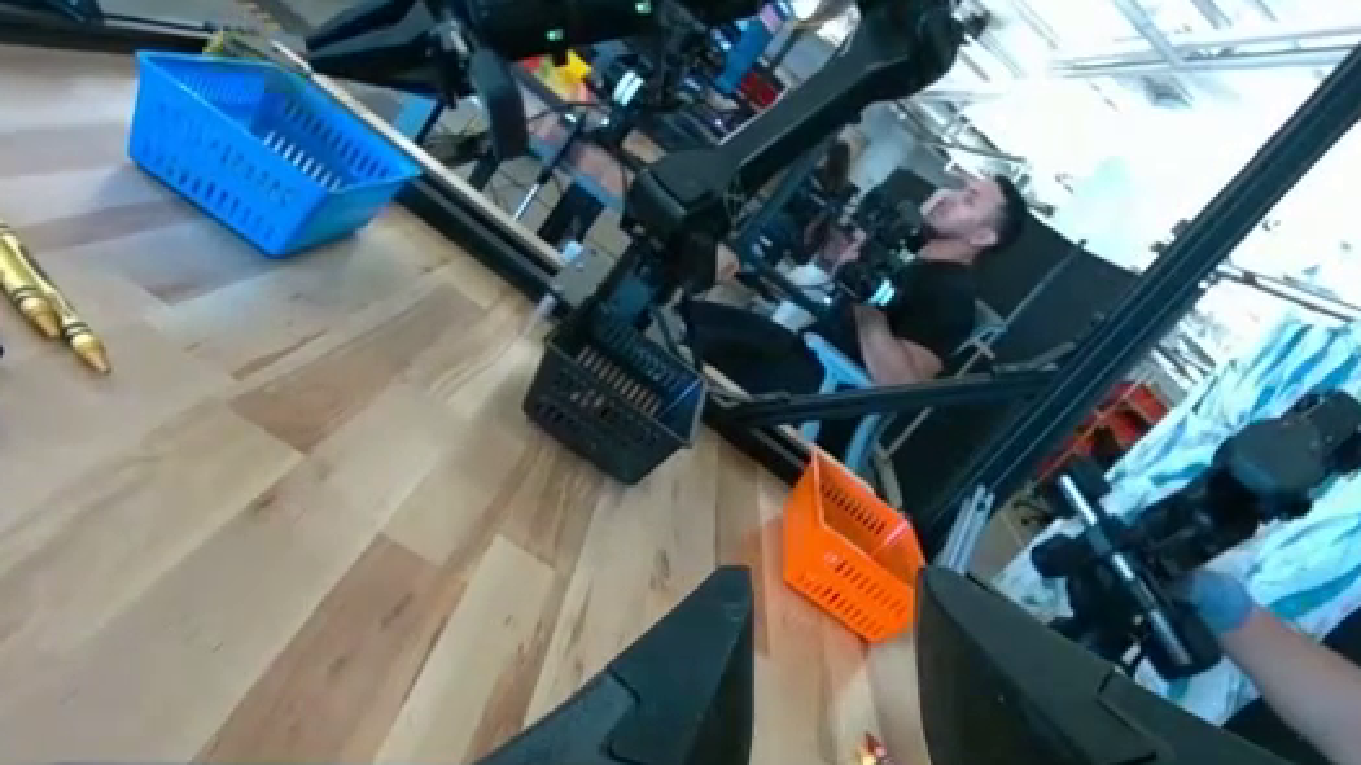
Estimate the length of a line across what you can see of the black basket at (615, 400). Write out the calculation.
Actual size ≈ 10.5 cm
Opposite edges: (545, 353), (687, 444)
Size in pixels = √((687 − 545)² + (444 − 353)²) = 169 px
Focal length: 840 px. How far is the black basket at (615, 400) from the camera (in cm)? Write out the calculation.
Depth = focal length × actual size / size in pixels = 840 × 10.5 / 169 = 52.2 cm
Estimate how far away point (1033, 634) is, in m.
0.08
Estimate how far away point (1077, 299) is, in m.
1.91
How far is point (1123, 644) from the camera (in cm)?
55.7
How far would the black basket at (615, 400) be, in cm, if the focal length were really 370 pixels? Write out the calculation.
Depth = focal length × actual size / size in pixels = 370 × 10.5 / 169 = 23.0 cm
